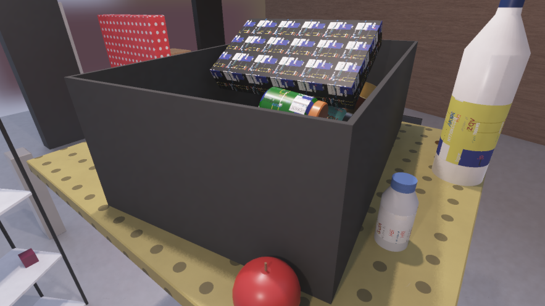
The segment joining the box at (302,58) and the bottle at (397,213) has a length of 12.9 inches.
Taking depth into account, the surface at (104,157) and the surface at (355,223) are 14.8 inches apart.
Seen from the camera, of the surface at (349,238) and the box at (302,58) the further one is the box at (302,58).
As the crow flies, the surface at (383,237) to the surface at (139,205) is 14.3 inches.
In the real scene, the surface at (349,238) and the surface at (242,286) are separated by 5.5 inches, point to point.
